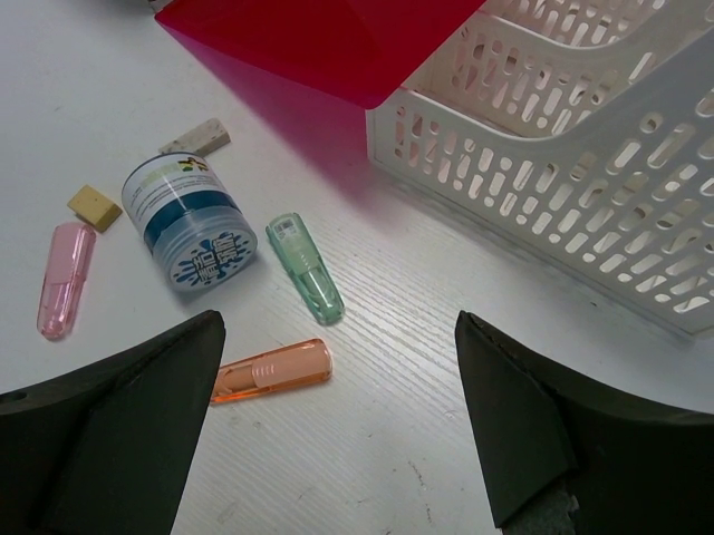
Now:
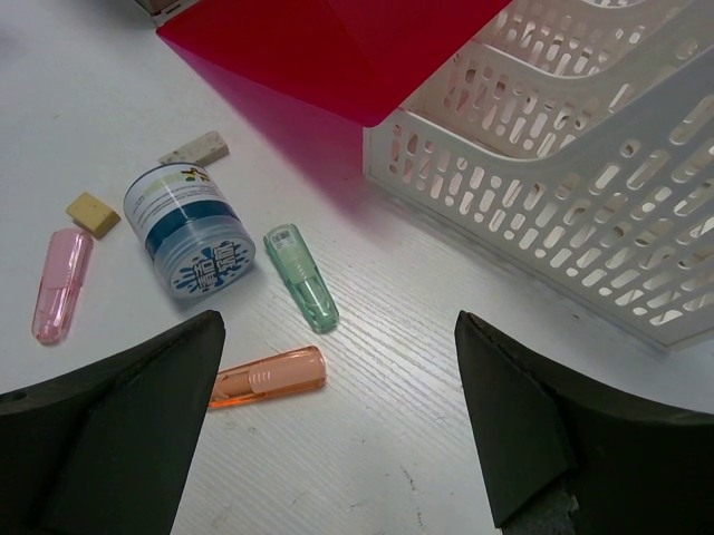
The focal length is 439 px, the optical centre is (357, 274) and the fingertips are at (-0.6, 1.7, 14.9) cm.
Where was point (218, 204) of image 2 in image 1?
[216, 194]
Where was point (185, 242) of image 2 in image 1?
[183, 235]
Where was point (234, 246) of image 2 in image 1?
[234, 238]
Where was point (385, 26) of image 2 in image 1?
[387, 0]
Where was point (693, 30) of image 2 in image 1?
out of view
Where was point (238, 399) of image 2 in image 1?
[242, 394]
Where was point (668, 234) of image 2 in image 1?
[694, 215]
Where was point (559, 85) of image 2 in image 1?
[574, 57]
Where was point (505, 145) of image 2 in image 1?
[518, 124]
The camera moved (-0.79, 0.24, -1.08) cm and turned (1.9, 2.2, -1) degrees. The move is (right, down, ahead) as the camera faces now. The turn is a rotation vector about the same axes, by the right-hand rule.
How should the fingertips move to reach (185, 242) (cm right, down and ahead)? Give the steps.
In image 1: (183, 235)
Lens distortion: small
Corrected for the turn = (183, 235) rotated by (-1.9, -2.2, 1) degrees = (164, 246)
Parallax in x = 164 - 185 = -21 px
Pixels from centre = 164 - 357 = -193 px
Depth = (focal length * move right - pixels from centre * move ahead) / parallax = (439 * (-0.79) - (-193) * (-1.08)) / (-21) = (-346.81 - 208.44) / (-21) = -555.25 / (-21) = 26.4 cm
Right of the camera = (x - centre x) * depth / focal length = (185 - 357) * 26.4 / 439 = -10.3 cm
Down from the camera = (y - centre y) * depth / focal length = (242 - 274) * 26.4 / 439 = -1.9 cm
Offset = (right, down, depth) - fingertips = (-10.3, -1.9, 26.4) - (-0.6, 1.7, 14.9) = (-9.7, -3.6, 11.5) cm
Would the fingertips close on that exact spot? no
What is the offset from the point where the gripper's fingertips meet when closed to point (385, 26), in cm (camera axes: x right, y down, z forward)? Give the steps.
In image 1: (387, 0)
Lens distortion: small
Corrected for the turn = (387, 0) rotated by (-1.9, -2.2, 1) degrees = (374, 21)
Parallax in x = 374 - 385 = -11 px
Pixels from centre = 374 - 357 = 17 px
Depth = (focal length * move right - pixels from centre * move ahead) / parallax = (439 * (-0.79) - 17 * (-1.08)) / (-11) = (-346.81 - (-18.36)) / (-11) = -328.45 / (-11) = 29.9 cm
Right of the camera ≈ 1.9 cm
Down from the camera ≈ -17.1 cm
Offset = (right, down, depth) - fingertips = (1.9, -17.1, 29.9) - (-0.6, 1.7, 14.9) = (2.5, -18.8, 15.0) cm
Would the fingertips close on that exact spot? no
